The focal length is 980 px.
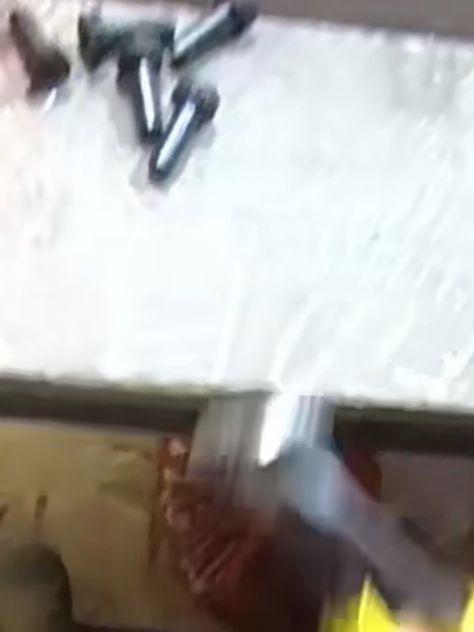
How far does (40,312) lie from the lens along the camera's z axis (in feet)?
1.129

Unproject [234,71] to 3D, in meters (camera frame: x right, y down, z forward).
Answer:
(-0.002, -0.096, 0.414)

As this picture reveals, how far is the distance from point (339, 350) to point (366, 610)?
0.137 m

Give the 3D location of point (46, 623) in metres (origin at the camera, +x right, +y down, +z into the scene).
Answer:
(-0.180, 0.292, 0.896)

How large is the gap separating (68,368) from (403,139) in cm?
16.3

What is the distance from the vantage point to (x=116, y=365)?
33.8cm

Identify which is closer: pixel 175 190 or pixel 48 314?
pixel 48 314

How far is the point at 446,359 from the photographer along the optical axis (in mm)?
355

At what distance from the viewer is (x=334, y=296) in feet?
1.191

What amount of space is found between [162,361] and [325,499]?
15.1cm

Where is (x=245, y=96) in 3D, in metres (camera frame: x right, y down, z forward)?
(0.002, -0.085, 0.406)

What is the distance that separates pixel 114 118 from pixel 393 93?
0.112 meters

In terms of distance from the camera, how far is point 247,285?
14.22 inches

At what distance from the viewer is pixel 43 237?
36.2cm

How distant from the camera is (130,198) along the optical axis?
374 mm

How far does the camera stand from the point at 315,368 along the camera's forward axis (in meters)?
0.346

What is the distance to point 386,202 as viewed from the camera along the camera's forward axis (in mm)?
387

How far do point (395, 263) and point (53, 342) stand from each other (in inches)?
5.04

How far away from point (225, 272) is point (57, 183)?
0.239 ft
